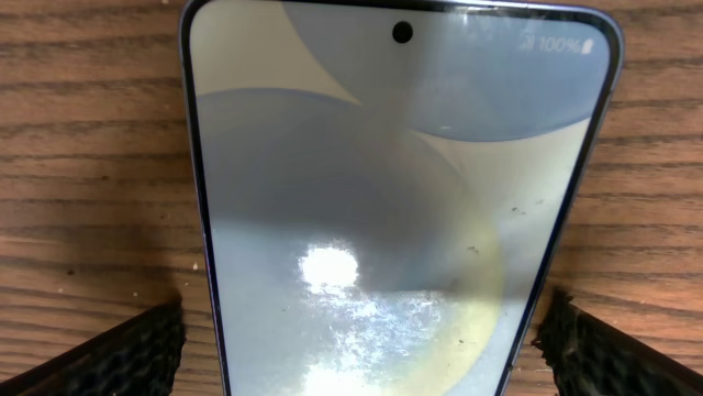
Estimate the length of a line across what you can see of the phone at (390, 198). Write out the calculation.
Physical span ≈ 7.6 cm
Edge pixels: (199, 198), (572, 198)
Span in the image = 572 - 199 = 373 px
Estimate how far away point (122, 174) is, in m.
0.078
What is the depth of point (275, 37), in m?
0.060
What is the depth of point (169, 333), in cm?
8.7
